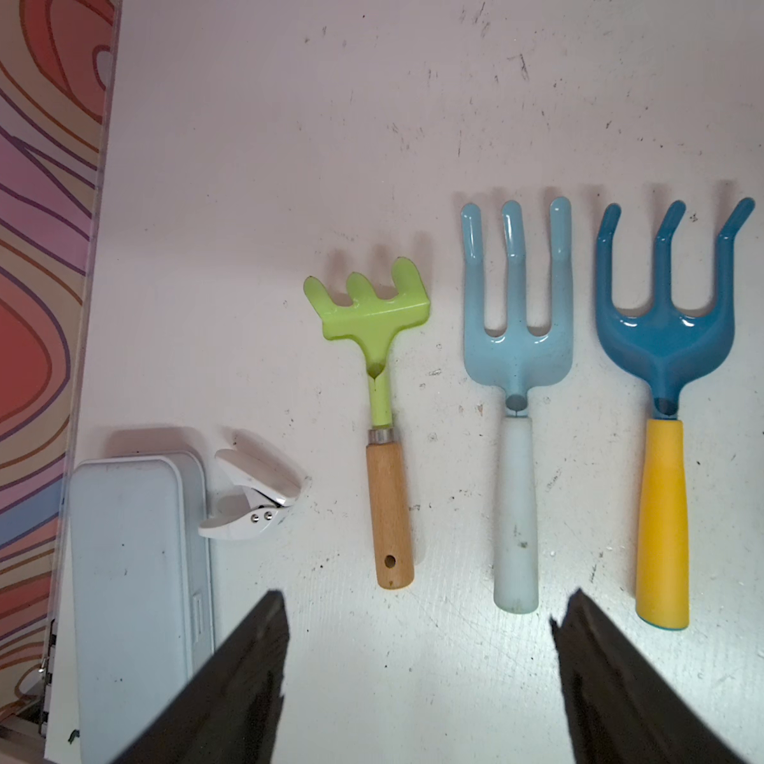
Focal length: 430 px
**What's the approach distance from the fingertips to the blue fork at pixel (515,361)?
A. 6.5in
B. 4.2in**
A

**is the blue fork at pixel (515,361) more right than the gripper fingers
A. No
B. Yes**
B

